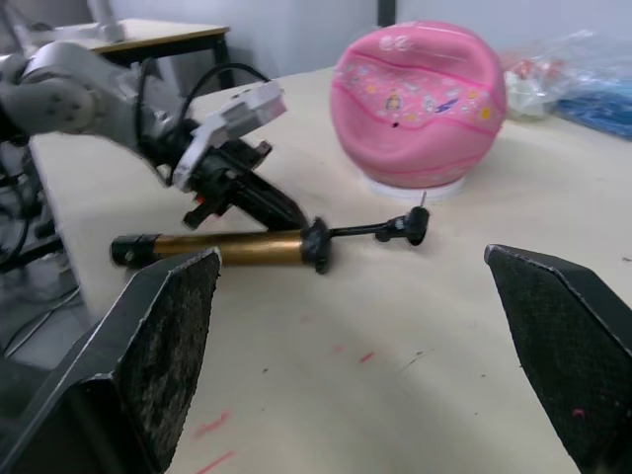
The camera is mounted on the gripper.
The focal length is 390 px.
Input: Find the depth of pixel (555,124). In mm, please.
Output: 543
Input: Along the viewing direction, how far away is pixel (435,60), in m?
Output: 0.351
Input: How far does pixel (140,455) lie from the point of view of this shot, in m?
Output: 0.060
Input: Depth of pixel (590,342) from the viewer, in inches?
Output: 2.5
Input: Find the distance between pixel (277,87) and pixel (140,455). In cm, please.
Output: 28.1
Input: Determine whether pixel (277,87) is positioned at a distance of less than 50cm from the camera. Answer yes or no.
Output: yes
